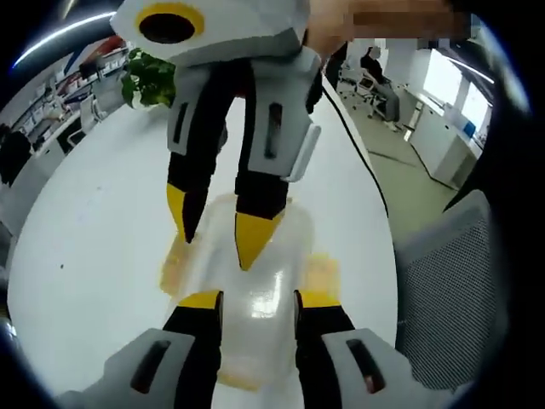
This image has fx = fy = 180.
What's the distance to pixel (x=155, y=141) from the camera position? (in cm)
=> The depth is 40.6 cm.
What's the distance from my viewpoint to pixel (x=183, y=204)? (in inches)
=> Roughly 4.6 in from the viewpoint.
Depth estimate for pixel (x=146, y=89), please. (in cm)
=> Looks like 36.3 cm.
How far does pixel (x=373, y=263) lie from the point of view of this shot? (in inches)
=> 8.7 in from the camera.
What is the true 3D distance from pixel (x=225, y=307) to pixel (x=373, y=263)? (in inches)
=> They're about 8.3 in apart.
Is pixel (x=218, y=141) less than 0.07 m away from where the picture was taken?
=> nope
